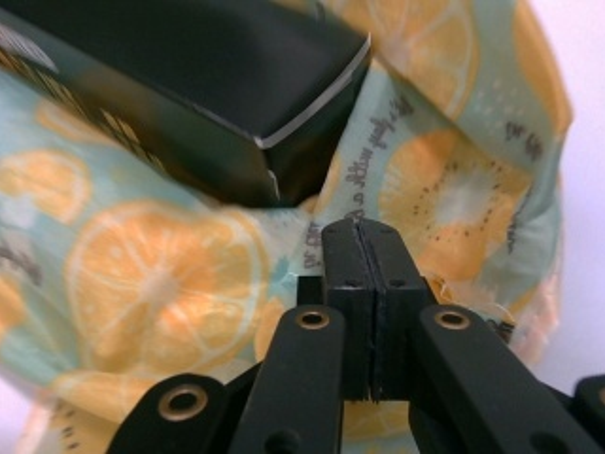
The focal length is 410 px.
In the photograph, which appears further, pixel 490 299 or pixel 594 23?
pixel 594 23

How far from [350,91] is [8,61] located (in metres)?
0.12

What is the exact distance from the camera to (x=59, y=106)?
5.50 inches

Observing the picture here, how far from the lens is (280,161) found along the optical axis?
104 mm

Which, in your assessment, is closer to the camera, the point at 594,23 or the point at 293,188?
the point at 293,188

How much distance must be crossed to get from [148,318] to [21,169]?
0.06 m

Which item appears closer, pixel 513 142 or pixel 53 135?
pixel 513 142

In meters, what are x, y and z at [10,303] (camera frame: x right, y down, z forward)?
(-0.069, 0.018, 0.099)

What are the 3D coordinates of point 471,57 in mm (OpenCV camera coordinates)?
(45, -45, 108)

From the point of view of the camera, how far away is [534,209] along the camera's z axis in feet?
0.30

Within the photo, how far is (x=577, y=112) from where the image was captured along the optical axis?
0.587ft

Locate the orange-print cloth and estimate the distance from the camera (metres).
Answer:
(157, 265), 0.100 metres

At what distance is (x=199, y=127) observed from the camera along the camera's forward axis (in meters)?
0.10

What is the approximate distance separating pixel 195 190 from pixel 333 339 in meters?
0.08

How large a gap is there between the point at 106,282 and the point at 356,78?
0.08 meters

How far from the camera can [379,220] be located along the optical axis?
0.10m

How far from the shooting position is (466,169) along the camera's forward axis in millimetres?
117

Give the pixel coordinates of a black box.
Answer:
(195, 86)

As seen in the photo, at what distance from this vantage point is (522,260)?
9.2cm
